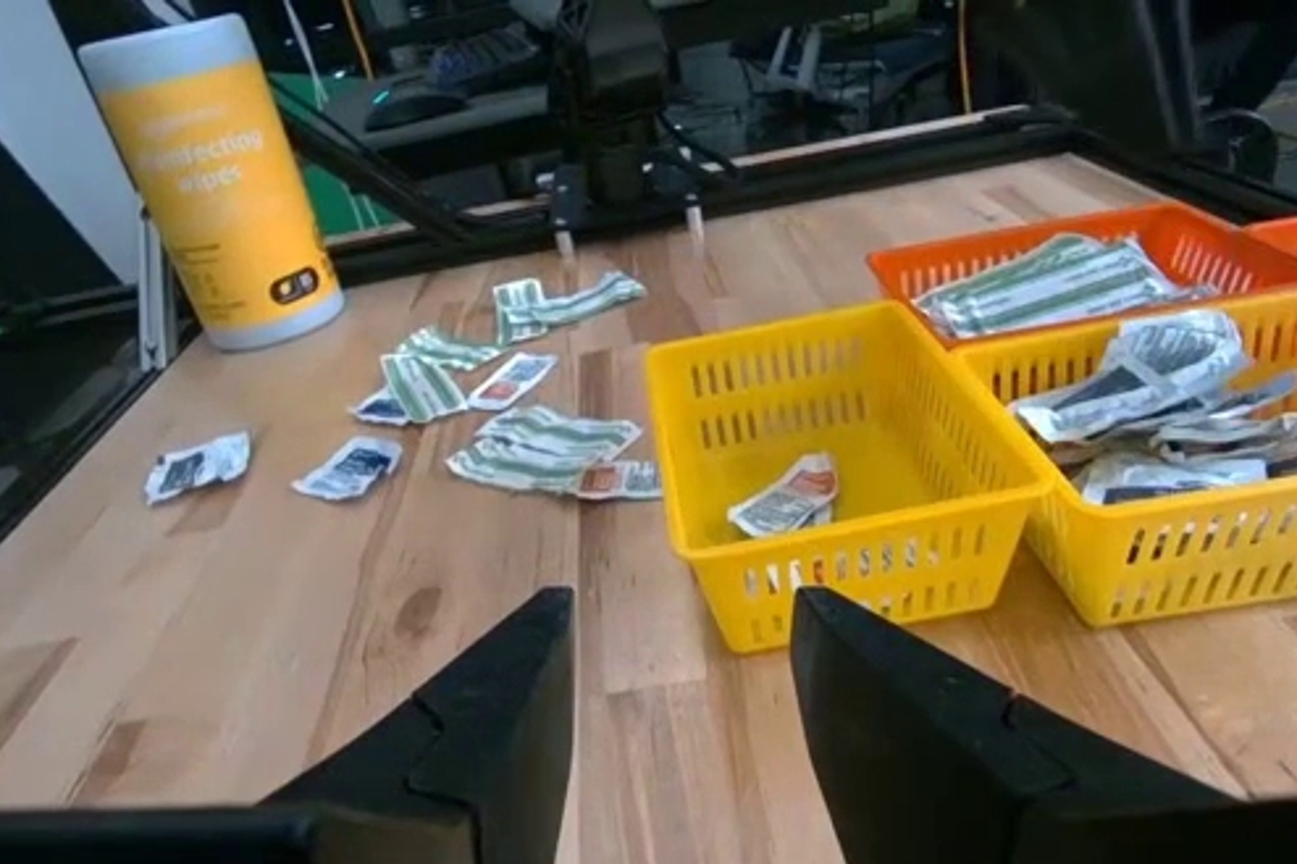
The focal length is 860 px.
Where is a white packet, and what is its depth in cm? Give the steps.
Location: (211, 463)
Edges: (149, 482), (249, 451)
Span in pixels = √((249 − 149)² + (482 − 451)²) = 105 px
Actual span ≈ 5.6 cm
Depth = focal length × actual span / span in pixels = 860 × 5.6 / 105 = 45.9 cm
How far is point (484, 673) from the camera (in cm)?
8.0
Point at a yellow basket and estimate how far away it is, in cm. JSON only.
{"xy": [836, 382], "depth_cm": 38.1}
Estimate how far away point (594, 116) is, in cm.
66.8
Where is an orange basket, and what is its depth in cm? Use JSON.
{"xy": [1203, 250], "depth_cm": 38.5}
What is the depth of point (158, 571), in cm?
40.2
